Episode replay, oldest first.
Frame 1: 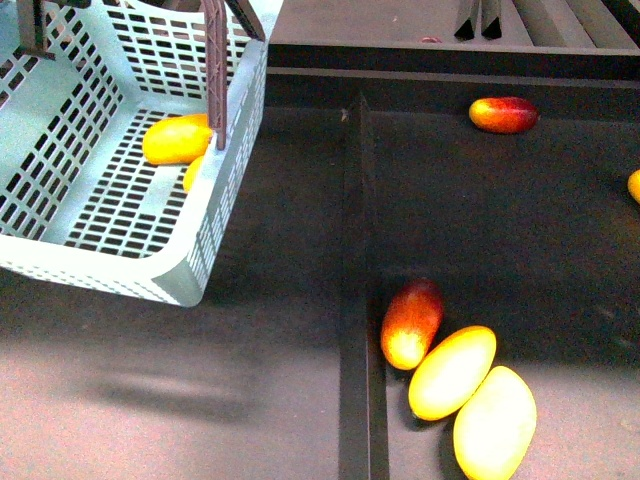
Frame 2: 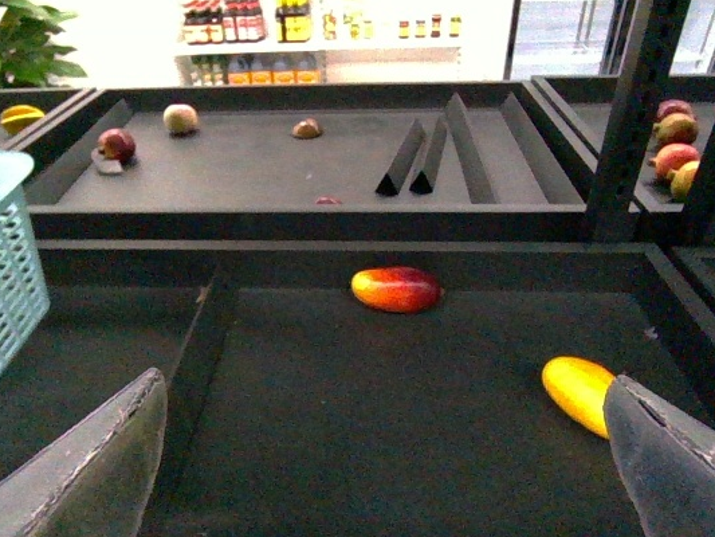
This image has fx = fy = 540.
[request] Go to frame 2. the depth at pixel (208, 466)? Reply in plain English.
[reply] I'd say 556 mm.
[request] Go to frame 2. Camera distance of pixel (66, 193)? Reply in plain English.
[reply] Somewhere near 1092 mm.
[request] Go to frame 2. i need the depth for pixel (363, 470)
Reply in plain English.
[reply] 554 mm.
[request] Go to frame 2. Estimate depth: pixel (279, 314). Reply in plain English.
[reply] Somewhere near 756 mm.
